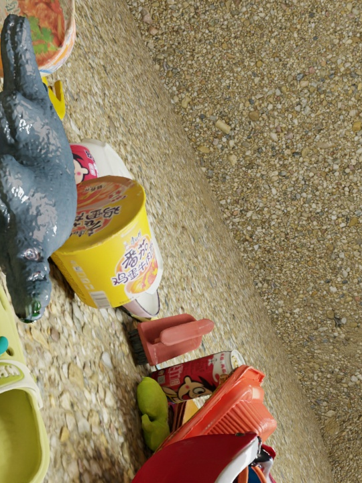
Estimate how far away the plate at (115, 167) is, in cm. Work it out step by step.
Edge pixels: (72, 143), (153, 294)
Actual span across the line of sight: about 25.5 cm
Apparent span = sqrt((153 - 72)^2 + (294 - 143)^2) = 171 px
Focal length: about 620 px
Depth = focal length * actual span / apparent span = 620 * 25.5 / 171 = 92.5 cm
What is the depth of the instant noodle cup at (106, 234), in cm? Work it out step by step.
Edge pixels: (105, 175), (105, 308)
Actual span across the line of sight: about 15.8 cm
Apparent span = 308 - 175 = 133 px
Depth = focal length * actual span / apparent span = 620 * 15.8 / 133 = 73.7 cm
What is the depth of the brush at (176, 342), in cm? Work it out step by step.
Edge pixels: (131, 347), (214, 326)
Actual span across the line of sight: about 12.8 cm
Apparent span = sqrt((214 - 131)^2 + (347 - 326)^2) = 86 px
Depth = focal length * actual span / apparent span = 620 * 12.8 / 86 = 92.3 cm
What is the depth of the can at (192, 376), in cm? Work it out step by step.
Edge pixels: (161, 386), (245, 362)
Actual span across the line of sight: about 12.4 cm
Apparent span = sqrt((245 - 161)^2 + (386 - 362)^2) = 87 px
Depth = focal length * actual span / apparent span = 620 * 12.4 / 87 = 88.4 cm
